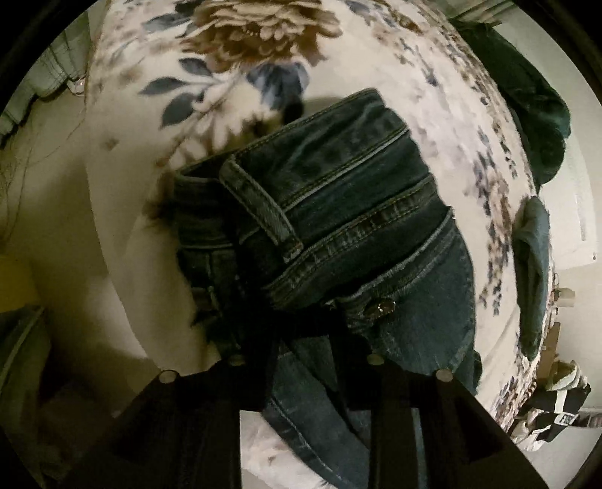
### Okay, the spot at (312, 387) versus the floral blanket at pixel (339, 68): which one's closer to the camera?
The spot at (312, 387)

### Can you tell how far the spot at (399, 380) is from the camera?
Approx. 2.5 inches

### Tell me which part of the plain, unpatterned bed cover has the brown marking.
The cover isn't plain; it has a floral print, with a large brown flower near the top.

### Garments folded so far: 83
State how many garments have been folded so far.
83 garments

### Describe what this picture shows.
A dark gripper is over a pair of dark denim jeans lying on a cream floral-patterned cover, with more dark fabric items further back.

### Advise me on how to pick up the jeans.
Grip the thick waistband firmly.

